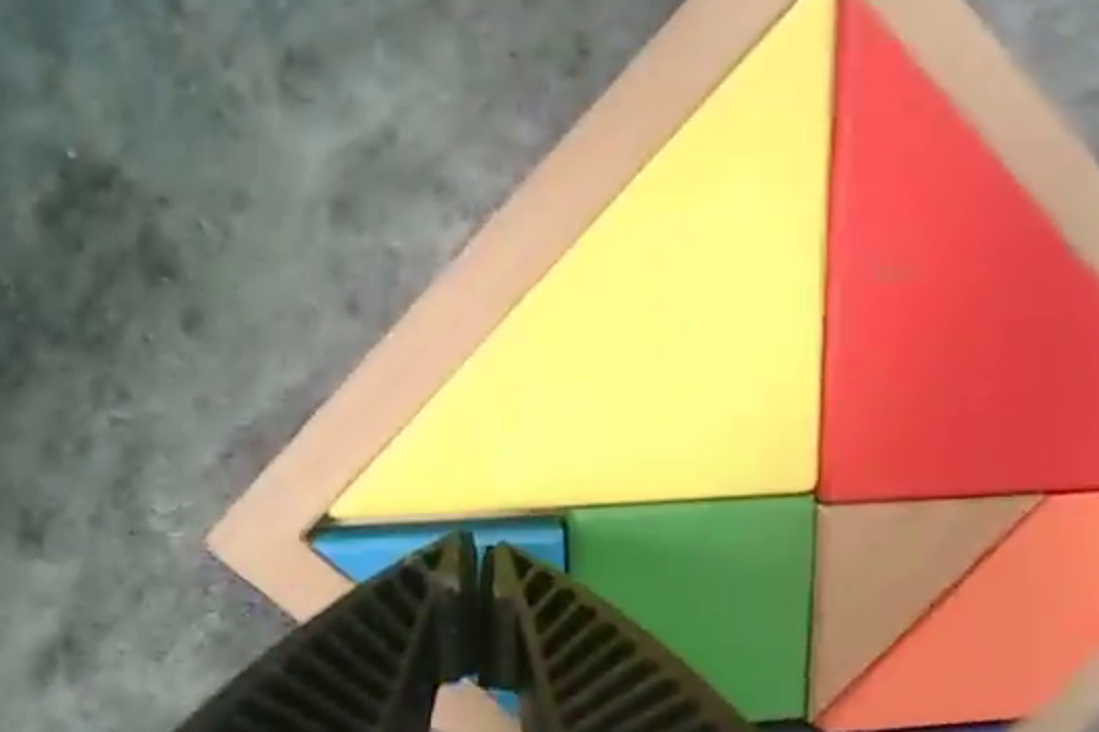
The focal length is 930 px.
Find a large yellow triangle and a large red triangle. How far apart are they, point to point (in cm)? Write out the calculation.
Large yellow triangle: at (650, 374), depth ~ 13.1 cm
Large red triangle: at (986, 372), depth ~ 13.4 cm
Gap across the image ~ 4.8 cm
Depth gap = 13.4 - 13.1 = 0.3 cm
Distance = sqrt(gap across the image**2 + depth gap**2) = sqrt(4.8**2 + 0.3**2) = 4.8 cm
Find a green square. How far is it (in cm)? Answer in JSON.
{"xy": [710, 574], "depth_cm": 13.7}
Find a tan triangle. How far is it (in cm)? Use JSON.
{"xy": [889, 557], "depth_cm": 13.8}
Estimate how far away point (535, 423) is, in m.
0.132
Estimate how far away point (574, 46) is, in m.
0.129
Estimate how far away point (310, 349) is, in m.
0.134
